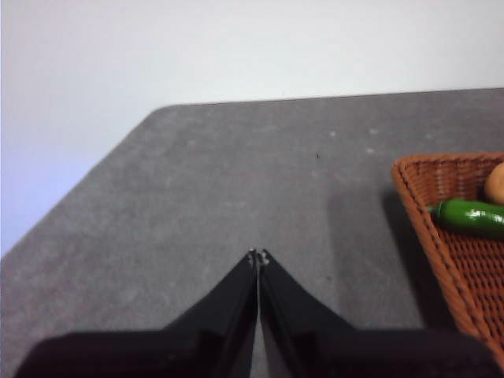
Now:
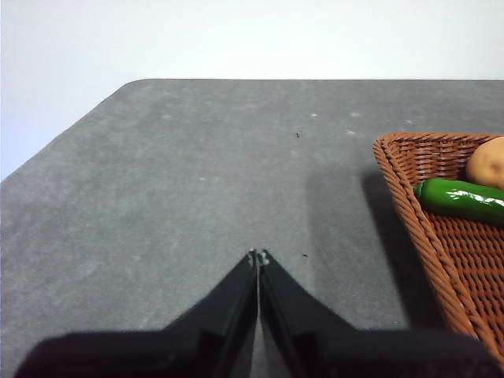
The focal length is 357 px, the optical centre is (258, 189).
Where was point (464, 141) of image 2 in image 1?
[481, 161]
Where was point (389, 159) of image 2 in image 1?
[406, 184]
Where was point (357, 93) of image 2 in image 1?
[375, 109]
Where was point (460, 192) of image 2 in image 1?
[478, 213]
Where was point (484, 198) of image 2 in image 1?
[501, 219]
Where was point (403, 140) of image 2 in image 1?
[420, 163]
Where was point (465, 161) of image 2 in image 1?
[483, 180]
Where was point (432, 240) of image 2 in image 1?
[449, 267]
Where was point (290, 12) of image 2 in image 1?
[306, 35]
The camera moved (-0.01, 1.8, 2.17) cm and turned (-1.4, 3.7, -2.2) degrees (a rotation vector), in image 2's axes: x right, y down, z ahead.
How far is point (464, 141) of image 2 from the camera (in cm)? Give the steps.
Match in image 1: (481, 161)
Lens distortion: small
Corrected for the turn = (481, 161) rotated by (1.4, -3.7, 2.2) degrees = (452, 161)
Parallax in y = 161 − 141 = 20 px
Pixels from centre = 161 − 189 = -28 px
Depth = (focal length × move down − pixels from centre × move ahead) / parallax = (357 × 1.8 − (-28) × 2.17) / 20 = (642.6 − (-60.76)) / 20 = 703.36 / 20 = 35.2 cm
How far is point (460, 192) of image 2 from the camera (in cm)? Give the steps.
Match in image 1: (478, 213)
Lens distortion: small
Corrected for the turn = (478, 213) rotated by (1.4, -3.7, 2.2) degrees = (446, 211)
Parallax in y = 211 − 192 = 19 px
Pixels from centre = 211 − 189 = 22 px
Depth = (focal length × move down − pixels from centre × move ahead) / parallax = (357 × 1.8 − 22 × 2.17) / 19 = (642.6 − 47.74) / 19 = 594.86 / 19 = 31.3 cm
